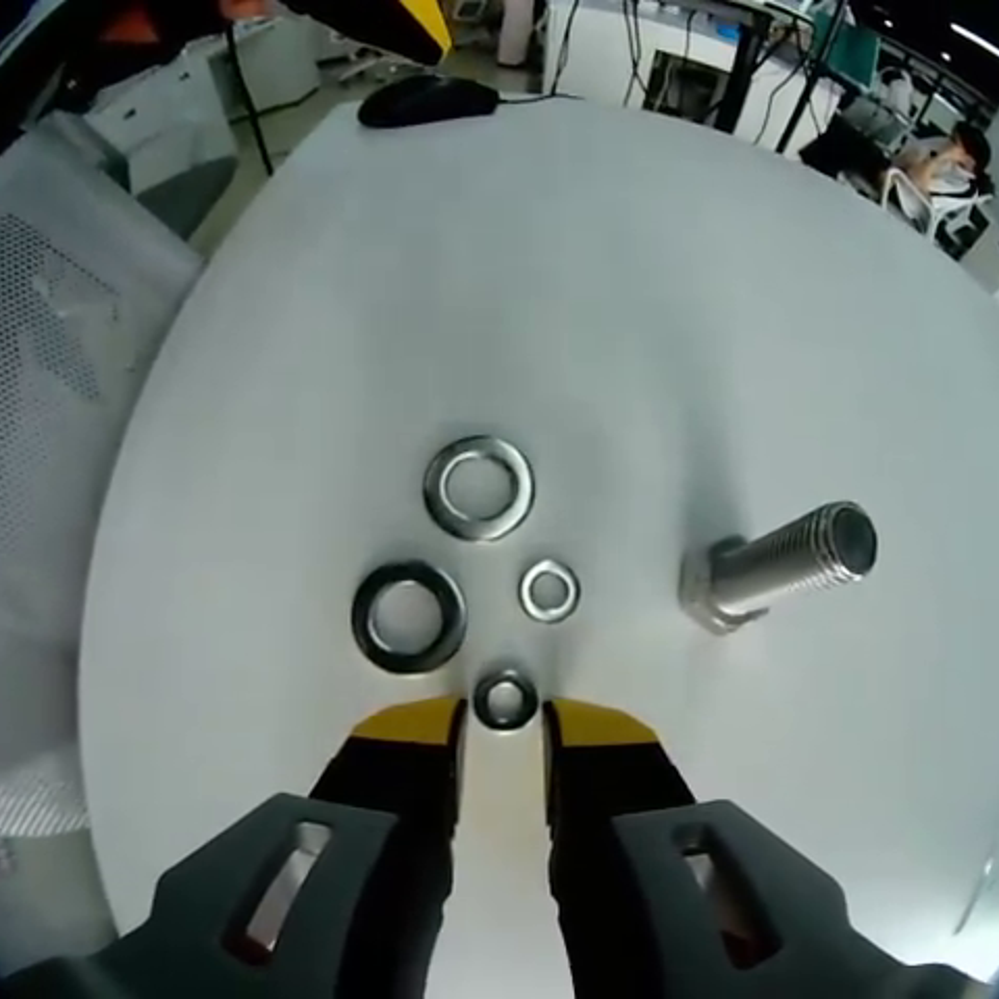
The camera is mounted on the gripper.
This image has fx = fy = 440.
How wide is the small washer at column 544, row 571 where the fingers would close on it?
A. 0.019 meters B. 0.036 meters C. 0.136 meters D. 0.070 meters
A
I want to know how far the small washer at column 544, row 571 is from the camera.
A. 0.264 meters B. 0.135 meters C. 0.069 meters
B
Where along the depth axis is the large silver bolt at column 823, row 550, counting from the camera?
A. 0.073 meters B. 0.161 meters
A
